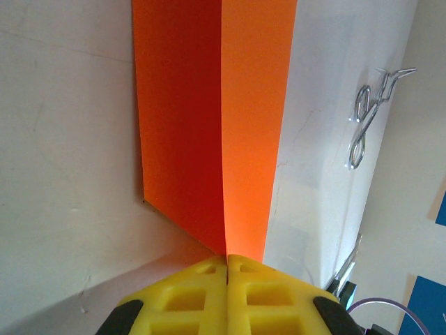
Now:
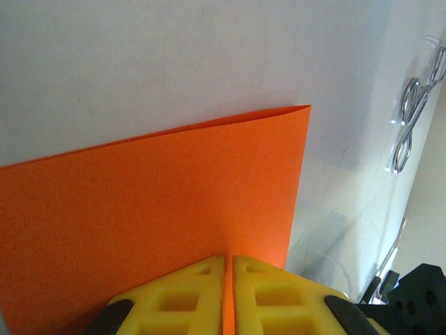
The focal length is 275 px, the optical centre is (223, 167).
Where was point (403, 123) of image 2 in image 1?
[357, 120]
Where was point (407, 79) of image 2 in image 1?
[360, 84]
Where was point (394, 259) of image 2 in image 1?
[351, 271]
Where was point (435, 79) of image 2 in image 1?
[382, 96]
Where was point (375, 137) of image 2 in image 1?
[335, 119]
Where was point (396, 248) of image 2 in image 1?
[353, 262]
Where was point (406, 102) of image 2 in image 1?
[360, 103]
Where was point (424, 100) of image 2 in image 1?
[375, 110]
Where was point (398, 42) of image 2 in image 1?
[353, 44]
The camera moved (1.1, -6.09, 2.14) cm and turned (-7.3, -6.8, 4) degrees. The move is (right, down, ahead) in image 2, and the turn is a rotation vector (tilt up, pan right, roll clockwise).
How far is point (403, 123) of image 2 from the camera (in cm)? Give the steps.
Match in image 1: (357, 120)
Lens distortion: small
With the camera's turn undone = (357, 120) rotated by (7.3, 6.8, -4) degrees = (400, 67)
Disparity in y = 67 − 123 = -56 px
Pixels from centre = 67 − 167 = -100 px
Depth = (focal length × move down − pixels from centre × move ahead) ÷ disparity = (275 × (-6.09) − (-100) × 2.14) ÷ (-56) = (-1674.75 − (-214)) ÷ (-56) = -1460.75 ÷ (-56) = 26.1 cm
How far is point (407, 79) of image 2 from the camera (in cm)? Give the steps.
Match in image 1: (360, 84)
Lens distortion: small
With the camera's turn undone = (360, 84) rotated by (7.3, 6.8, -4) degrees = (404, 24)
Disparity in y = 24 − 79 = -55 px
Pixels from centre = 24 − 167 = -143 px
Depth = (focal length × move down − pixels from centre × move ahead) ÷ disparity = (275 × (-6.09) − (-143) × 2.14) ÷ (-55) = (-1674.75 − (-306.02)) ÷ (-55) = -1368.73 ÷ (-55) = 24.9 cm
